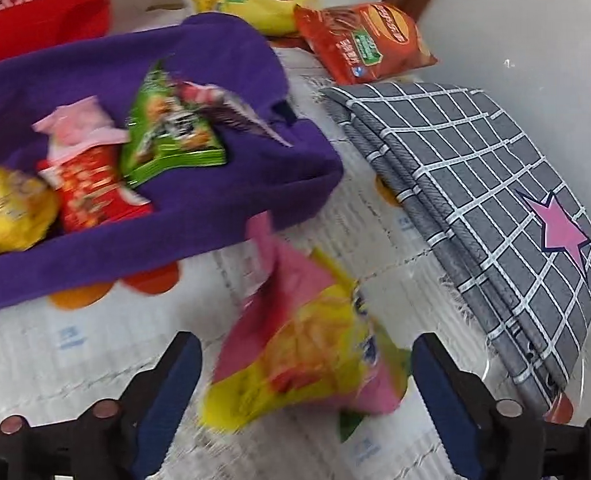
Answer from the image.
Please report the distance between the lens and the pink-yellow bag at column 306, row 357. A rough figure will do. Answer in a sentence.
The camera sees the pink-yellow bag at column 306, row 357 at a depth of 5 inches.
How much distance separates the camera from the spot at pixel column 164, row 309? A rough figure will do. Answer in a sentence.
Measured from the camera, the spot at pixel column 164, row 309 is 7 inches away.
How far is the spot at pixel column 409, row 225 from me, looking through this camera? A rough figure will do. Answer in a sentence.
The depth at the spot at pixel column 409, row 225 is 10 inches.
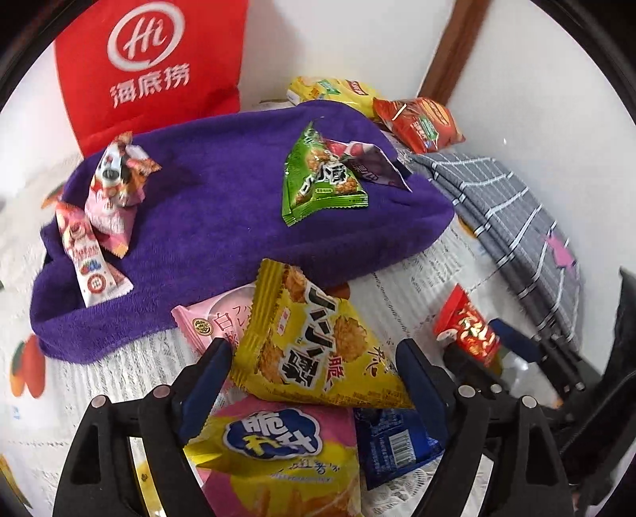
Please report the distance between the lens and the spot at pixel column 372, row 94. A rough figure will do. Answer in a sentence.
The camera sees the spot at pixel column 372, row 94 at a depth of 13 inches.
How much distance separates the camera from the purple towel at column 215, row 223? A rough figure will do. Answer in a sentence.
Measured from the camera, the purple towel at column 215, row 223 is 7 inches away.
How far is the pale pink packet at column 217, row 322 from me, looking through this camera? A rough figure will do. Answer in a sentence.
The depth at the pale pink packet at column 217, row 322 is 4 inches.
